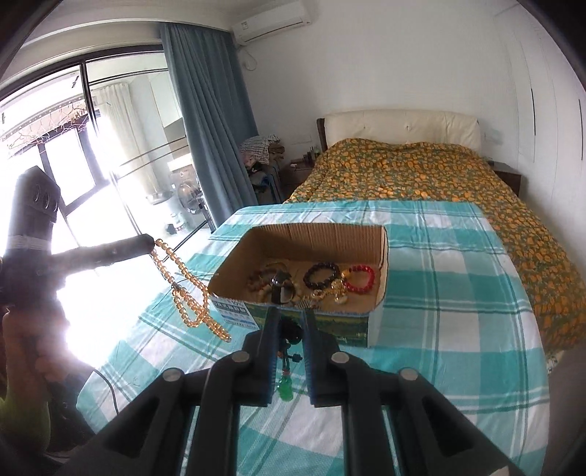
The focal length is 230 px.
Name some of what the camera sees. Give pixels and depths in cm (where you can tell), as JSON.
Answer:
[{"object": "green pendant", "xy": [285, 388]}, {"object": "blue curtain", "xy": [212, 128], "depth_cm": 162.3}, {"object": "open cardboard box", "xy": [370, 322], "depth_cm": 26.9}]

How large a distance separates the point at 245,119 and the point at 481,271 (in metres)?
2.756

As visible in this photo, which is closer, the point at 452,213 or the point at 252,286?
the point at 252,286

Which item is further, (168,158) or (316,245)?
(168,158)

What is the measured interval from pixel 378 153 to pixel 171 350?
6.744 feet

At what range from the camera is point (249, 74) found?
2017mm

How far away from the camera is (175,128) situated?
225.9 cm

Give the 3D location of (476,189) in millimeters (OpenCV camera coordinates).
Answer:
(1325, -455, 1127)

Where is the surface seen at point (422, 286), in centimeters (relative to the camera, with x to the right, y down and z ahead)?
(24.6, 6.1, 36.0)

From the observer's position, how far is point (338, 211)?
665 mm

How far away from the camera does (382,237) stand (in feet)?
1.263

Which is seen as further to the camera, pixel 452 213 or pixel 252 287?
pixel 452 213

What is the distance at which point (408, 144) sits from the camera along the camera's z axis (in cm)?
171.8

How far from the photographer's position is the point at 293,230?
46.7 cm

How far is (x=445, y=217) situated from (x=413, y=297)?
32.6 centimetres

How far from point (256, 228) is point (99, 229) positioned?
299.1 cm

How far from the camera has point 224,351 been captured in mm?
356

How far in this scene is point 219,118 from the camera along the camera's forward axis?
165.6cm
